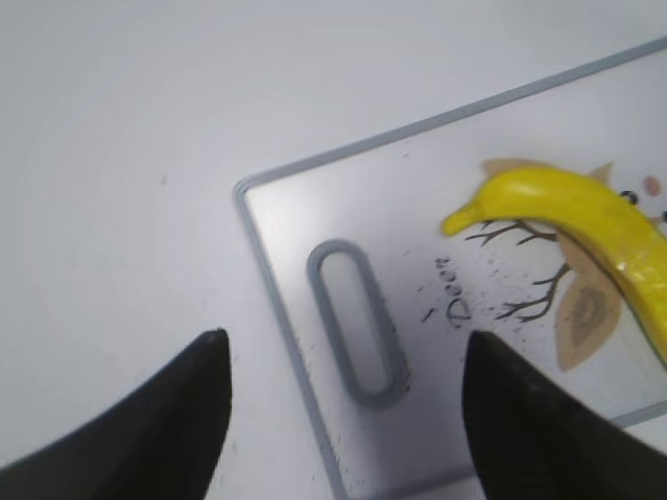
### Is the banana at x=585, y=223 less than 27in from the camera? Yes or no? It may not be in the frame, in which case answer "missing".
yes

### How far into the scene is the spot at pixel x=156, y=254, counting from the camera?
approx. 13.0in

